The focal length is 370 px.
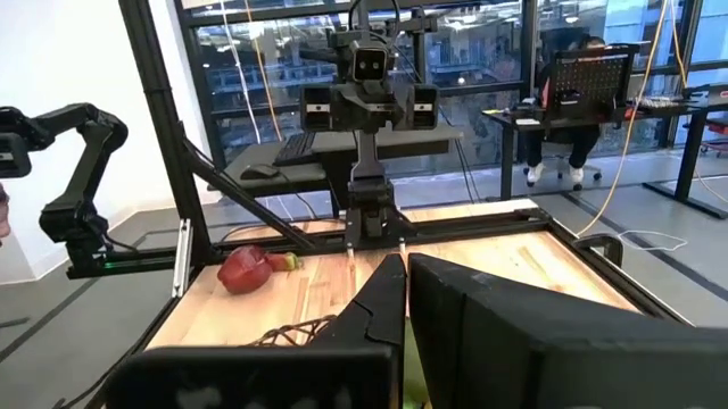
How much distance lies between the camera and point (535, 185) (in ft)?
10.688

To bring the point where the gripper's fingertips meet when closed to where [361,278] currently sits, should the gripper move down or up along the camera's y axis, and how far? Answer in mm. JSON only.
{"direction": "down", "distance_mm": 114}

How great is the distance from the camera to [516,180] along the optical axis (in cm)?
339.2

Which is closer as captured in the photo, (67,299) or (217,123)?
(67,299)

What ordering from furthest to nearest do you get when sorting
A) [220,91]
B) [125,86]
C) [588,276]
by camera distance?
[220,91] → [125,86] → [588,276]

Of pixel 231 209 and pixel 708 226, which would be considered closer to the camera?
pixel 708 226

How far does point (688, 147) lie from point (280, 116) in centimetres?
334.7

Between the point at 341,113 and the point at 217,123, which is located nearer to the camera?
the point at 341,113

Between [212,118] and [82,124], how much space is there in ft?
9.820

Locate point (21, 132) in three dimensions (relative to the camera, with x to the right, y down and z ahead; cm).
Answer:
(-58.4, -12.0, 60.6)

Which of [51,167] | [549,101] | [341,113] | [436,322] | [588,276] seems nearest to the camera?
[436,322]

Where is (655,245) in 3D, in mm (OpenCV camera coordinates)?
(1729, 254, 2209)

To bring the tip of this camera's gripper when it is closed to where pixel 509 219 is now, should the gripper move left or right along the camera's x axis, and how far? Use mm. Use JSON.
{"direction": "right", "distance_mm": 291}

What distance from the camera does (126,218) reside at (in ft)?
10.722

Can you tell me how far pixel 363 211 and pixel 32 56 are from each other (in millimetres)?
2841

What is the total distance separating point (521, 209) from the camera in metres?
0.826

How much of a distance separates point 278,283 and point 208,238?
0.199 metres

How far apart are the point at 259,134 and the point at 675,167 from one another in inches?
153.98

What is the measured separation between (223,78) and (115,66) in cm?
85.4

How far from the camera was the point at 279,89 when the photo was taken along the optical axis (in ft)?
11.347

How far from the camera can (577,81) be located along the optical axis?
2.058m

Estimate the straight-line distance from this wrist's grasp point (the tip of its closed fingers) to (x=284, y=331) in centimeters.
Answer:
32.1

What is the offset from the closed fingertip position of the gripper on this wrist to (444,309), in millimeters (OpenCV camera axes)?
(4, 3, -36)

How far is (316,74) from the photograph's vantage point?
134.78 inches

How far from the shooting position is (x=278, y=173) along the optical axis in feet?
3.758

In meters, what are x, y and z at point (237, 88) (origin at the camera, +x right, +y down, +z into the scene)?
(-1.262, -1.097, 3.453)

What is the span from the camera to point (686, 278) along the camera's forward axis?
190.1cm
